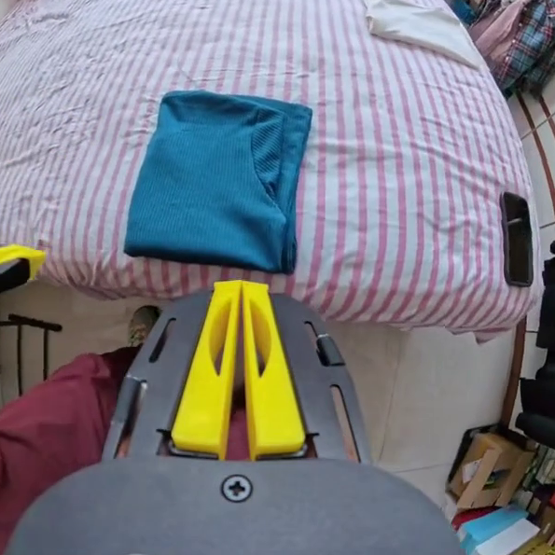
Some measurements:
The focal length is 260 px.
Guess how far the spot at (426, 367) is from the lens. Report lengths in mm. 1031 mm
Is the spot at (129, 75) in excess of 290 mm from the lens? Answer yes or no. Yes
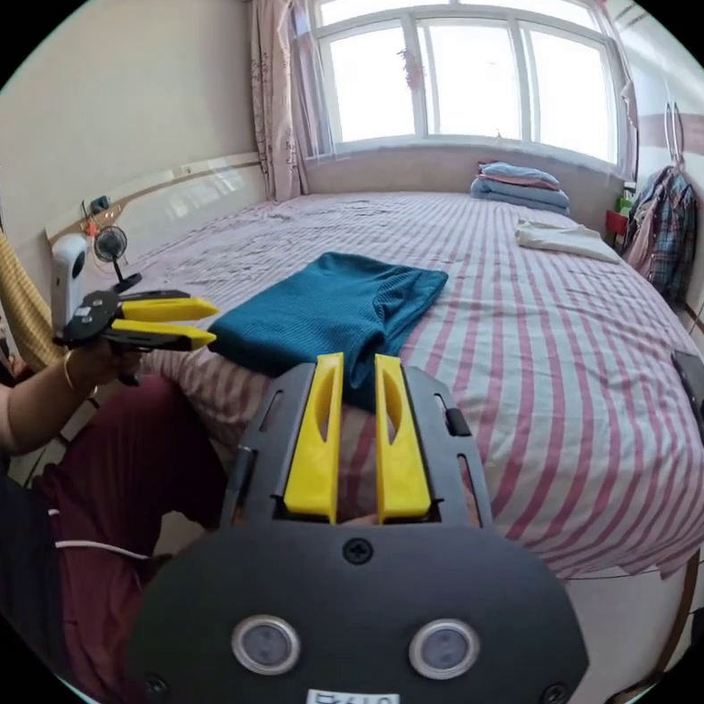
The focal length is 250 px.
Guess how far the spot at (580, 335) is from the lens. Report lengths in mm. 273 mm
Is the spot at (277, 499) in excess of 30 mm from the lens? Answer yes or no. Yes
